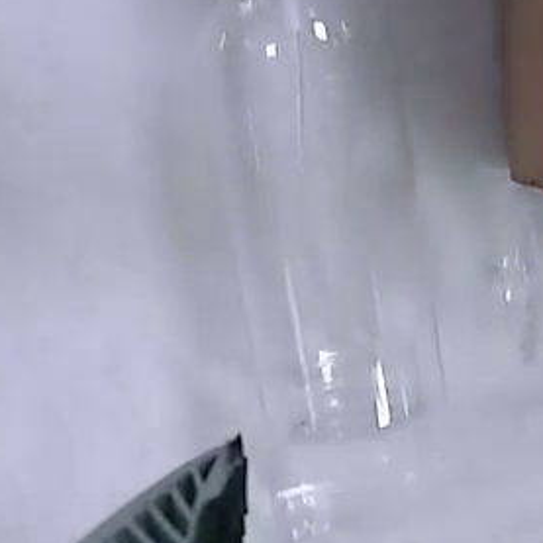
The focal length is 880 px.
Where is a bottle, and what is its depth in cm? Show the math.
Position in the image: (316, 181)
Edges: (230, 161), (404, 132)
Size in the image = √((404 − 230)² + (161 − 132)²) = 176 px
Physical size ≈ 4.2 cm
Depth = focal length × physical size / size in the image = 880 × 4.2 / 176 = 21.0 cm
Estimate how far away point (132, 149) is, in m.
0.21
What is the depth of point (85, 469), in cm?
22.7
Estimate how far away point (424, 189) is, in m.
0.21
